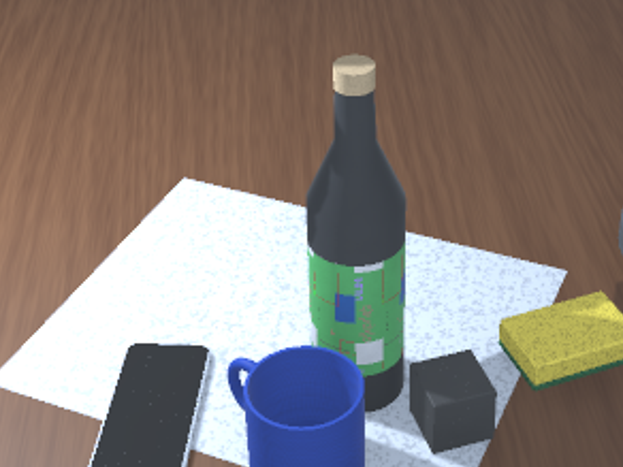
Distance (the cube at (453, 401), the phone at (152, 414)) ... 9.6 inches
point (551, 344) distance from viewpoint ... 41.9 inches
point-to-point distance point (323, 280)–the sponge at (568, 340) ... 9.0 inches
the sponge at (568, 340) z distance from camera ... 42.1 inches
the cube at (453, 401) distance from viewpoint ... 38.7 inches
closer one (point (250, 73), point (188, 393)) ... point (188, 393)
